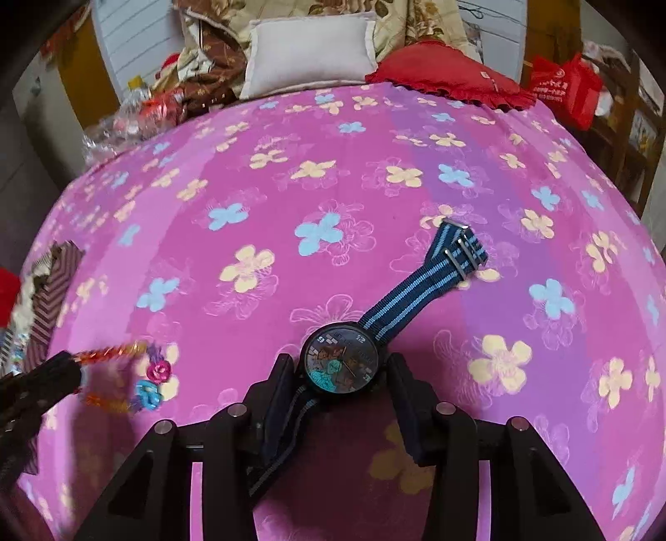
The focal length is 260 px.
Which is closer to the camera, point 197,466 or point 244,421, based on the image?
point 244,421

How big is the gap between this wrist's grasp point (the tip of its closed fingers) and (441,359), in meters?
0.058

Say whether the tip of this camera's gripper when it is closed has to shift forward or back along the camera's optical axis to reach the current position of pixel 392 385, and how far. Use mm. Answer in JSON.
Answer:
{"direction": "back", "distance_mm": 25}

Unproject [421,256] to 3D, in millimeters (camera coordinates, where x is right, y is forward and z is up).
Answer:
(59, 168, 26)

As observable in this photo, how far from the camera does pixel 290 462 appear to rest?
0.111m

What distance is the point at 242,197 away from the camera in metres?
0.224

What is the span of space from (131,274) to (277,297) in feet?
0.549

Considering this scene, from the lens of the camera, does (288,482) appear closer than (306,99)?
Yes

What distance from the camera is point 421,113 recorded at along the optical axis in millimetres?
312

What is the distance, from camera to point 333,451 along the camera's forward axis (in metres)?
0.112

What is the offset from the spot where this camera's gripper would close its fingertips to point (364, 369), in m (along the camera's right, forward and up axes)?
(0.013, -0.009, 0.000)

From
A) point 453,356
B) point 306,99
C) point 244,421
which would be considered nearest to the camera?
point 244,421

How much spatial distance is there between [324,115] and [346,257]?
0.287 m

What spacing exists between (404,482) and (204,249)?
218 millimetres

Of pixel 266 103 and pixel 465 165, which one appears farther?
pixel 266 103

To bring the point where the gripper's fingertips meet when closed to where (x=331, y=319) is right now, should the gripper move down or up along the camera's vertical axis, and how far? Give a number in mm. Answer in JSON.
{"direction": "up", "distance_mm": 22}

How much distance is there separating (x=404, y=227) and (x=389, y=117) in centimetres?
24.3

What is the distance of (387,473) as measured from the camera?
4.05 inches

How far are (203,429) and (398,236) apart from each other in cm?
16.7

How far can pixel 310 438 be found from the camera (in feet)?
0.383

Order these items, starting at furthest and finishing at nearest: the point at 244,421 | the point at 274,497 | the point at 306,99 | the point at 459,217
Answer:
1. the point at 306,99
2. the point at 459,217
3. the point at 274,497
4. the point at 244,421

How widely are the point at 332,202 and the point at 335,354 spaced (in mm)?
135

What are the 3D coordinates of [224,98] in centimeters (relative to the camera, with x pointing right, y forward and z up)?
(-34.3, 56.8, 61.1)

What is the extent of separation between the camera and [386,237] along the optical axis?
17.9 cm

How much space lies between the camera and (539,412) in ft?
0.340

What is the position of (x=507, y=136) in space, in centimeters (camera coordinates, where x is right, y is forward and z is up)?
(26.2, 26.8, 24.2)

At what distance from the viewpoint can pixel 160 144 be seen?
1.321ft
